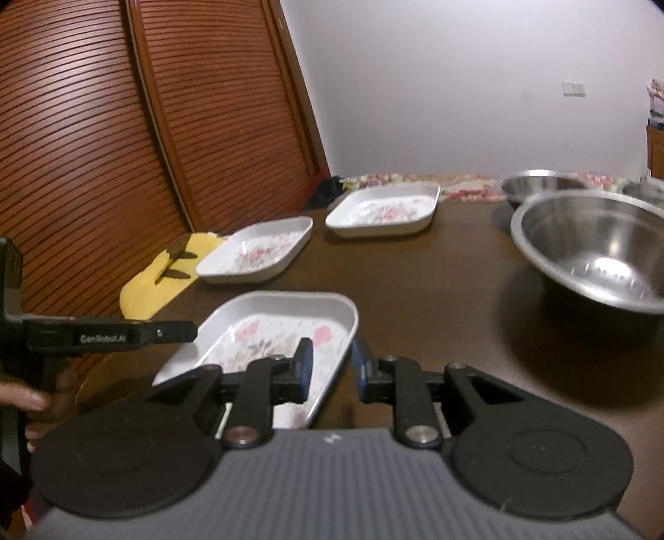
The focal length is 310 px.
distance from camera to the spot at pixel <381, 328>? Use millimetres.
approximately 227 millimetres
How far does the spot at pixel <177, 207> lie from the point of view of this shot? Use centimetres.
approximately 86.7 centimetres
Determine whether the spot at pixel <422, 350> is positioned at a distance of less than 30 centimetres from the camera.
yes
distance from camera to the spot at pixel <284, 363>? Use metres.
approximately 0.099 metres
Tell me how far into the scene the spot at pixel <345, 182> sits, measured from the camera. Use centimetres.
approximately 143.1 centimetres
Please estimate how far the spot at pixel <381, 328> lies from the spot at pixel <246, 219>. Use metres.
approximately 0.973 metres
